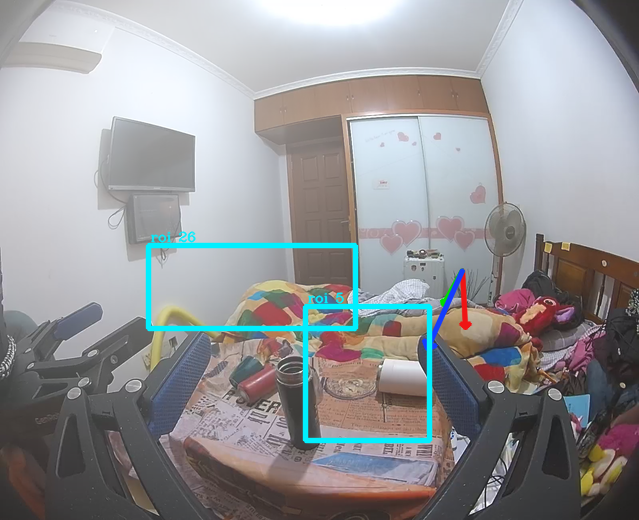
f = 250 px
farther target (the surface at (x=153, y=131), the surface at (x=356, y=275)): The surface at (x=356, y=275).
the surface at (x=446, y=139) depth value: 6.2 feet.
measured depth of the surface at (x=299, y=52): 5.2 feet.
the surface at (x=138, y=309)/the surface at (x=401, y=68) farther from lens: The surface at (x=401, y=68).
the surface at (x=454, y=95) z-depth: 5.6 feet.
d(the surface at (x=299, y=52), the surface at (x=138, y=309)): 7.7 feet.
